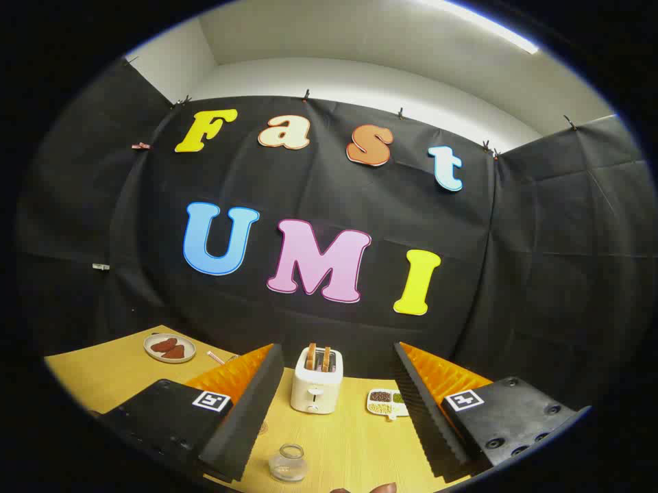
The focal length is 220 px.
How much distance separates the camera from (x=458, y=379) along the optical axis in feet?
0.255

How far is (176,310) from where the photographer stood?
30.34 inches

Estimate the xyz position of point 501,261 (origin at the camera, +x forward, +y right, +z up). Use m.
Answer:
(0.727, 0.709, -0.065)

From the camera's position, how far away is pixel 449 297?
780 mm

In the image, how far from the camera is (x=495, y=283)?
0.730 meters

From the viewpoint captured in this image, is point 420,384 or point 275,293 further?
point 275,293

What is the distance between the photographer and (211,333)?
75.8 cm

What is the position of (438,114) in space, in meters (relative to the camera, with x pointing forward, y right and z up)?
(0.926, 0.588, 0.857)

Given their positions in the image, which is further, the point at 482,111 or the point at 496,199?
the point at 482,111

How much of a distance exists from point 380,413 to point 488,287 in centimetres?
70.2

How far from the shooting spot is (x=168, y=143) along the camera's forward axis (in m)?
0.863

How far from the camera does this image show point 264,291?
0.773 meters

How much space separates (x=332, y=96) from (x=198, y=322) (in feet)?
4.569

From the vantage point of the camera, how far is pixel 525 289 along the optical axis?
0.585m

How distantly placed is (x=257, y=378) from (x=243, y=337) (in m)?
0.794

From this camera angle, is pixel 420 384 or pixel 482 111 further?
pixel 482 111

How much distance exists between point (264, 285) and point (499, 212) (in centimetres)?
105.2

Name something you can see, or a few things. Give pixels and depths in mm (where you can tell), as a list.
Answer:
- plate (169, 348): 556 mm
- white toaster (316, 388): 406 mm
- bench (101, 376)
- divided dish (386, 403): 474 mm
- small clear glass cup (288, 463)
